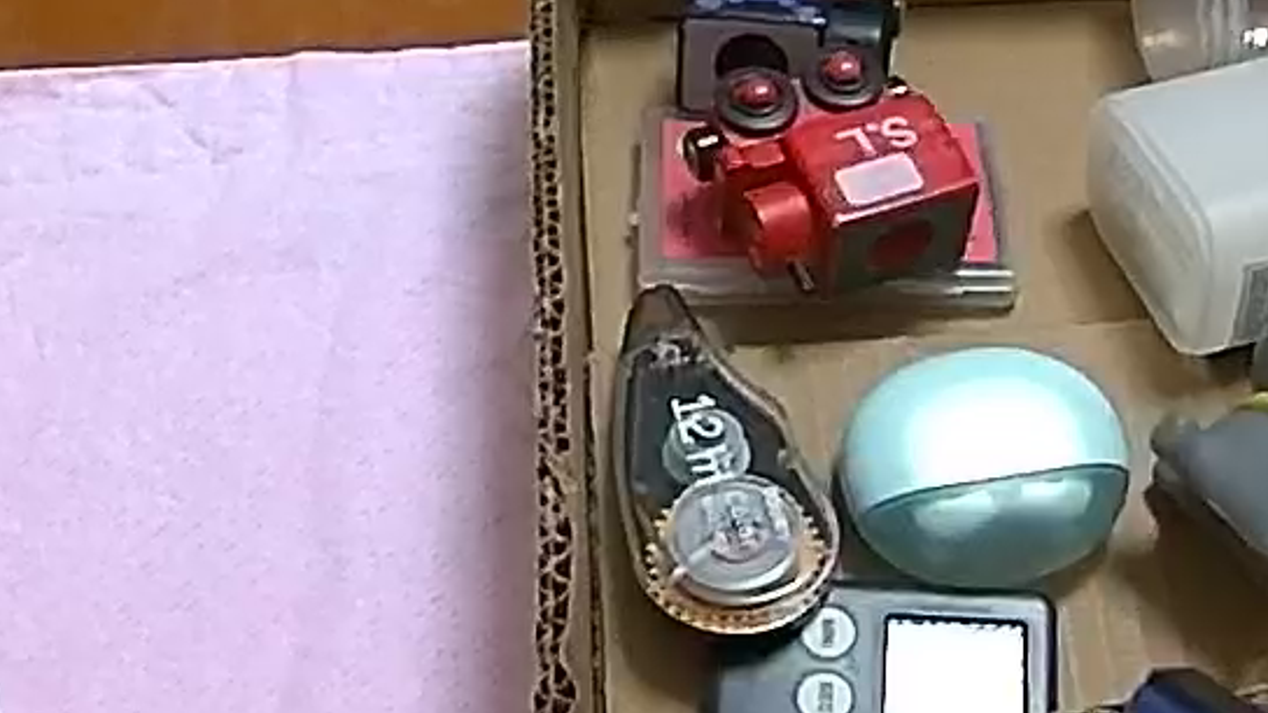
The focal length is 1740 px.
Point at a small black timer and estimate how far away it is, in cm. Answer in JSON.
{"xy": [896, 667], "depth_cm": 32.4}
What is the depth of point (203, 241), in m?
0.434
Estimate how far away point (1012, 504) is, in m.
0.330
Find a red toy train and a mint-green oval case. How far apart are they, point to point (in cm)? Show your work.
Red toy train: pixel (849, 189), depth ≈ 36.2 cm
Mint-green oval case: pixel (989, 469), depth ≈ 33.2 cm
Difference across the image ≈ 6.1 cm
Depth difference = 36.2 - 33.2 = 3.0 cm
Straight-line distance = √(difference across the image² + depth difference²) = √(6.1² + 3.0²) = 6.8 cm
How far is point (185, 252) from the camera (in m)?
0.431
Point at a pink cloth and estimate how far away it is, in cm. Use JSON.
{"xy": [161, 341], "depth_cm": 41.3}
